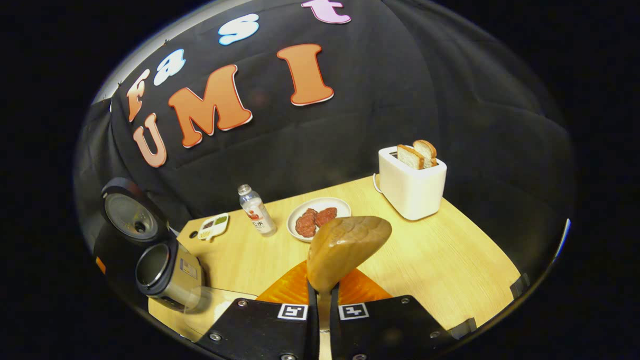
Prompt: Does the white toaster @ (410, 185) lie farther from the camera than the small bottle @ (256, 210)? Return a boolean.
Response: false

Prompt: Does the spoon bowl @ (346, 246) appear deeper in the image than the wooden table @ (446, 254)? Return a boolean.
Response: false

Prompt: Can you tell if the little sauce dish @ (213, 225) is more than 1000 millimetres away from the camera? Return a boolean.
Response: false

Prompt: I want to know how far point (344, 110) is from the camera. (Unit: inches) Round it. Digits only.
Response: 24

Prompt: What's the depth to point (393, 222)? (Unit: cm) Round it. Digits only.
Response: 43

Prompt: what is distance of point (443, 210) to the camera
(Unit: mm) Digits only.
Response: 396

